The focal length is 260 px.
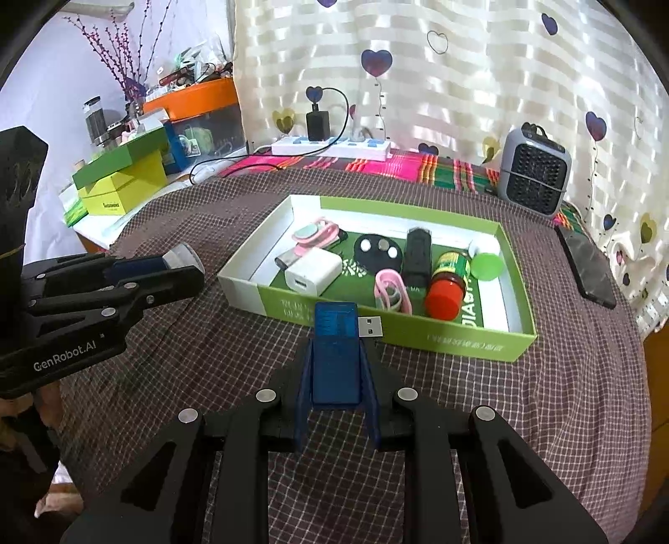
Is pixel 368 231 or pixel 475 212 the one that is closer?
pixel 368 231

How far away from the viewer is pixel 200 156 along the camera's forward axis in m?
0.534

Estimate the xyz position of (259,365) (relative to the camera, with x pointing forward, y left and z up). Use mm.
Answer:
(173, 53, -61)

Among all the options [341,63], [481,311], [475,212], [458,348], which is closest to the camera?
[458,348]

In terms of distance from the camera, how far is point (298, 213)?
0.969 ft

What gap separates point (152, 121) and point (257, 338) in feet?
2.103

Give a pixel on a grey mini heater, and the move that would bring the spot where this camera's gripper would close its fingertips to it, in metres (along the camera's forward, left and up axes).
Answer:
[535, 180], offset (0.142, -0.300, 0.185)

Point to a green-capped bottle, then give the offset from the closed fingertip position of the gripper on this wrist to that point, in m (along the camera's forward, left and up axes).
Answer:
(487,264), offset (0.072, -0.138, 0.052)

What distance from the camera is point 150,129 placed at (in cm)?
44.6

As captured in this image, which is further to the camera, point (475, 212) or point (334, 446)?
point (475, 212)

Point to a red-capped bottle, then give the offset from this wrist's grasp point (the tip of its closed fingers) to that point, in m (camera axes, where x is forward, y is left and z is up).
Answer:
[448, 285], offset (0.048, -0.084, 0.033)

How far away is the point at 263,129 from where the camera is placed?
574mm

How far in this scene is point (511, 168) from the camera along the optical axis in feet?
0.940

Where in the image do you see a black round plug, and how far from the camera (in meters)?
(379, 250), 0.226 meters

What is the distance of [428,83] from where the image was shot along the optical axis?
370mm

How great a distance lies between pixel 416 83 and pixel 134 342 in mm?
603

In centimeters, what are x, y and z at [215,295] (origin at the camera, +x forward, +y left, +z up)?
(22.2, 11.0, -1.3)

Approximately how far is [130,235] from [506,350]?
20.28 inches

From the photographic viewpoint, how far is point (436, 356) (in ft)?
0.555

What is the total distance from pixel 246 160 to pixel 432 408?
0.589 metres

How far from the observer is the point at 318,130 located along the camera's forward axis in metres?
0.474

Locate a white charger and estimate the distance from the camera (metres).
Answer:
(312, 270), 0.206 metres

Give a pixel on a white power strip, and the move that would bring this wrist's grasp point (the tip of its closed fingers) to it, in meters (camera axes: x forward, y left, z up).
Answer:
(333,151), offset (0.345, 0.001, 0.299)
